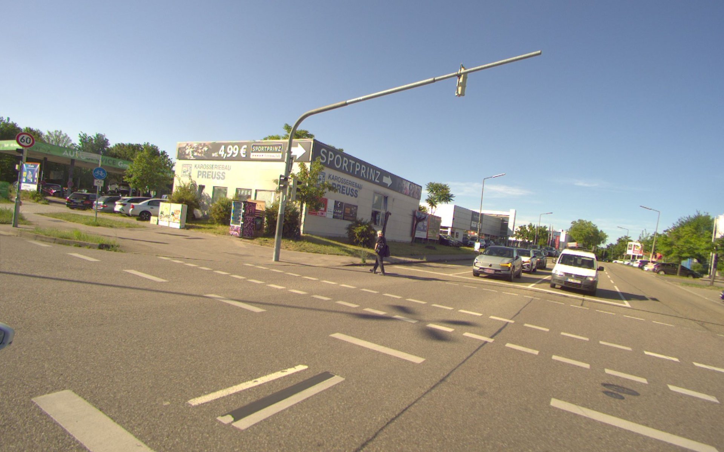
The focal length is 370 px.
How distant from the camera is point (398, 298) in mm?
9470

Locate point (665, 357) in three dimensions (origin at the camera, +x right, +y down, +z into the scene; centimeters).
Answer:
(553, 214, 682)

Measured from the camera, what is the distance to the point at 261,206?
2137 cm

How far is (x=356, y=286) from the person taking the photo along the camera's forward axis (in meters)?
10.7

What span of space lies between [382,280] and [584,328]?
6.20 m

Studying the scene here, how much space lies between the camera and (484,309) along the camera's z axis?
944 centimetres

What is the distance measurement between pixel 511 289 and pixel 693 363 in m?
7.85

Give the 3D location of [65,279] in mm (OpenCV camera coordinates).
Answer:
(-5640, 788, 7023)

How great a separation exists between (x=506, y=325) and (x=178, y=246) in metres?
13.1

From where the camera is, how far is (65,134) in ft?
236

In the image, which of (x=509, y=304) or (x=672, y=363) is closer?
(x=672, y=363)

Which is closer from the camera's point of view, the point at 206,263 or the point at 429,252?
the point at 206,263

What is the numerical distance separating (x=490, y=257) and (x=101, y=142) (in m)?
78.8

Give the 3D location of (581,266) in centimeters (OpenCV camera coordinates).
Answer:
(1014, 136, 1733)

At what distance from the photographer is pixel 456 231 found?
57866 millimetres

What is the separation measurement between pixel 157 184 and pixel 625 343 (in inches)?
1232

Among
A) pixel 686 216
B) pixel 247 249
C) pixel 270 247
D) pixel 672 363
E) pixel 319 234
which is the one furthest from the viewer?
pixel 686 216

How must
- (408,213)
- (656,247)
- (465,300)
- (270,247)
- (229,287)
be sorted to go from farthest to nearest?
1. (656,247)
2. (408,213)
3. (270,247)
4. (465,300)
5. (229,287)

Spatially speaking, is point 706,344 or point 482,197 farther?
point 482,197

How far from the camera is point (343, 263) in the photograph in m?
17.0

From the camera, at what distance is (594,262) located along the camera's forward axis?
1706cm

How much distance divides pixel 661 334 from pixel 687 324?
11.3 ft

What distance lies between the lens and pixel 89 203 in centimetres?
3003
